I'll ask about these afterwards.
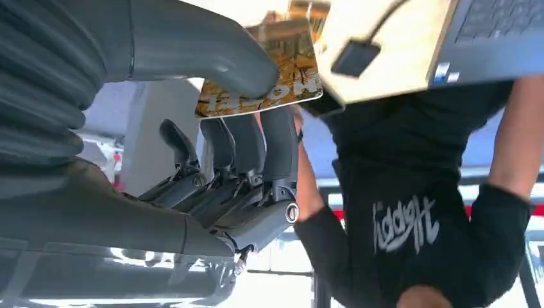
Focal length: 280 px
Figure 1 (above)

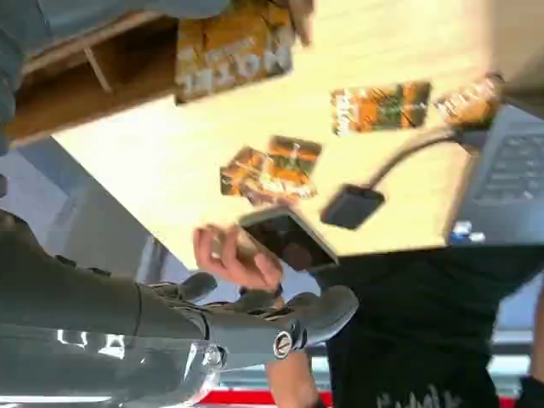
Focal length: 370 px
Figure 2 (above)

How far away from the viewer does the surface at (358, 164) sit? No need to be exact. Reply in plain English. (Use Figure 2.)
The camera is 20 in from the surface at (358, 164).
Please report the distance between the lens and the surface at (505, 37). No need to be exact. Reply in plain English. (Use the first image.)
Close to 19 in.
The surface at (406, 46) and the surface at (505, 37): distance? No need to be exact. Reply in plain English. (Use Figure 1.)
roughly 6 in
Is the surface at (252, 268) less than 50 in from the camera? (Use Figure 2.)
yes
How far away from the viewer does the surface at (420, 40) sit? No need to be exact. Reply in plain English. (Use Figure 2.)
Estimated at 13 in.
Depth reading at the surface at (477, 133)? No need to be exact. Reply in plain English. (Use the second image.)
About 17 in from the camera.
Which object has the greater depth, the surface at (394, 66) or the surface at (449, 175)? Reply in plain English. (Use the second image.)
The surface at (449, 175) sits farther back.
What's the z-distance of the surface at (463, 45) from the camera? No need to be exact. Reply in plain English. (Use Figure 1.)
I'd say 20 in.
